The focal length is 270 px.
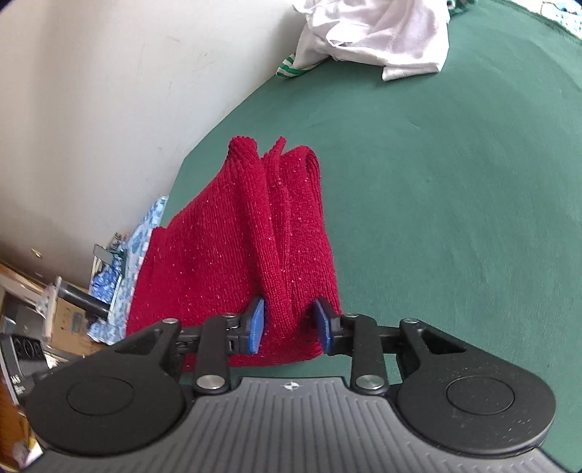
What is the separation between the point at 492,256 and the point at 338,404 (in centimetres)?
11.8

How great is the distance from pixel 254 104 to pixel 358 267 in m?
0.437

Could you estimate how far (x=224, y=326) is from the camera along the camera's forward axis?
0.275ft

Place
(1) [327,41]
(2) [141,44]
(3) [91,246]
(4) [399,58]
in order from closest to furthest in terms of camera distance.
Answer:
(4) [399,58], (1) [327,41], (2) [141,44], (3) [91,246]

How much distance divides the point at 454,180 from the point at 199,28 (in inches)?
21.58

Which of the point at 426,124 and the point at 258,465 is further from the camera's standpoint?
the point at 426,124

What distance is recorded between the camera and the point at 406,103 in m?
0.202

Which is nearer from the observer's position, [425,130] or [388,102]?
[425,130]

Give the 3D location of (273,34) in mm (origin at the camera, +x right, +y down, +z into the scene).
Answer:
(-43, -410, 419)

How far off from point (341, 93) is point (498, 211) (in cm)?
23.4

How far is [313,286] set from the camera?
0.459 feet

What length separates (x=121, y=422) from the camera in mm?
38

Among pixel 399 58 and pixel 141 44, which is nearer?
pixel 399 58

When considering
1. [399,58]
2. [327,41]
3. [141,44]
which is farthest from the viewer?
[141,44]

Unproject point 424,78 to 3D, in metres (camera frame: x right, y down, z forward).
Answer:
(0.122, -0.153, 0.199)

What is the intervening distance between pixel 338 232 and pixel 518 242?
4.98 inches

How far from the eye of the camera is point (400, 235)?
161 mm

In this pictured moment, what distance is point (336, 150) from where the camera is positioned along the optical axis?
9.50 inches

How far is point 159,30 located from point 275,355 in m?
0.620

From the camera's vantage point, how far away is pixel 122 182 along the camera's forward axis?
0.753m

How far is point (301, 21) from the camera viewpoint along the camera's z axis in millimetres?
394

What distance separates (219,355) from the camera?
0.217 ft

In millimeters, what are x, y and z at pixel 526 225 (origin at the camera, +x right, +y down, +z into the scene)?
(124, -9, 105)
